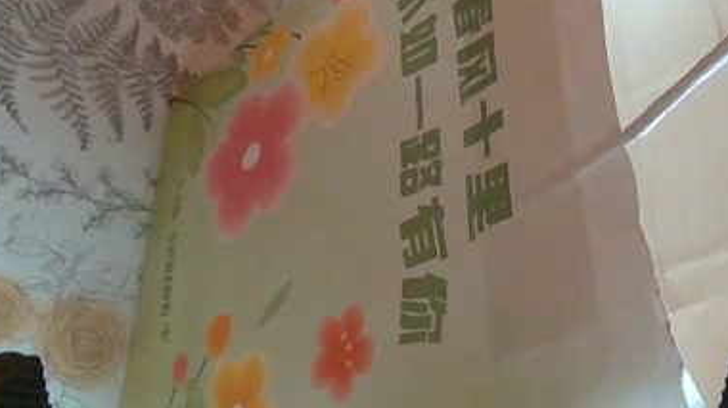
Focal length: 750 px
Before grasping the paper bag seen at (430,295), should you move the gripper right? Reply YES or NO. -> YES
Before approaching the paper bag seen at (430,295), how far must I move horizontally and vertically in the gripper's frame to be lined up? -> 1.3 centimeters right and 6.3 centimeters down
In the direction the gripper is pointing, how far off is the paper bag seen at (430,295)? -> Roughly 9.7 centimeters
